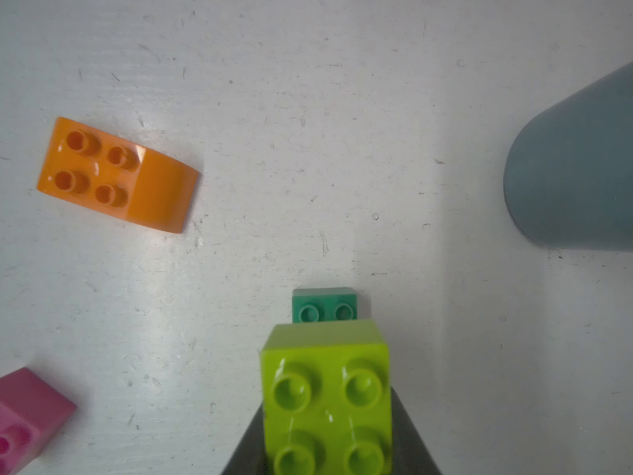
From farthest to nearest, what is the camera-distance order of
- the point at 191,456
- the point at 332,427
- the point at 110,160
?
the point at 191,456, the point at 110,160, the point at 332,427

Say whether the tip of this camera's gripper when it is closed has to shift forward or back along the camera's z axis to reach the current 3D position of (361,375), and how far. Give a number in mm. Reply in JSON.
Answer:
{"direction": "back", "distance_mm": 24}

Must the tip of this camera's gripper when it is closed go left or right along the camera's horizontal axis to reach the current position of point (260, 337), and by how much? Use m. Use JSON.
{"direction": "left", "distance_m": 0.031}

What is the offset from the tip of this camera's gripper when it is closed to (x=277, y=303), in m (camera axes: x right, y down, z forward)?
(-0.022, -0.020, 0.048)

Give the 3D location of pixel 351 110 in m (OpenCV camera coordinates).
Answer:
(0.019, -0.064, 0.148)

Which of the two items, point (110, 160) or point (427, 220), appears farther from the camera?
point (427, 220)

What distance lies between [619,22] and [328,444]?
10.82 inches

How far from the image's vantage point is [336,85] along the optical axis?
0.147 m

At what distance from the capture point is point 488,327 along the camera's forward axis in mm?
161

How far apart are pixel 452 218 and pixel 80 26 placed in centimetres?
21.2

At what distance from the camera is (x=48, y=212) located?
0.124 metres

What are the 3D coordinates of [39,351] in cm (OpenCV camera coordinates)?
(-13.7, 5.2, 12.3)

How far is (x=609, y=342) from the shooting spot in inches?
6.87

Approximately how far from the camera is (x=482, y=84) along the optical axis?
0.160m

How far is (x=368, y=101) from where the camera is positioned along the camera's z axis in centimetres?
14.9

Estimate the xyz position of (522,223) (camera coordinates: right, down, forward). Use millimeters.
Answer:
(113, -7, 152)

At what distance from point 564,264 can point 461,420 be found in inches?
4.26

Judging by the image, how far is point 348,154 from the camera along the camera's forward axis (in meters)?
0.148

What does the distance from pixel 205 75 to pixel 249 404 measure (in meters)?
0.163

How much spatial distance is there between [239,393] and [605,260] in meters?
0.233

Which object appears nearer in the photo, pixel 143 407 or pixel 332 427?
pixel 332 427

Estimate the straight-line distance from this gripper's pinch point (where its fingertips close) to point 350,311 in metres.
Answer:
0.039

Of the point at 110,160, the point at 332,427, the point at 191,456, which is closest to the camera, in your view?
the point at 332,427

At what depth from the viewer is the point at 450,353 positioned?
0.516 ft

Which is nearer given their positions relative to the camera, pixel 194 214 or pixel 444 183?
pixel 194 214

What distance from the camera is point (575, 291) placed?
170 millimetres
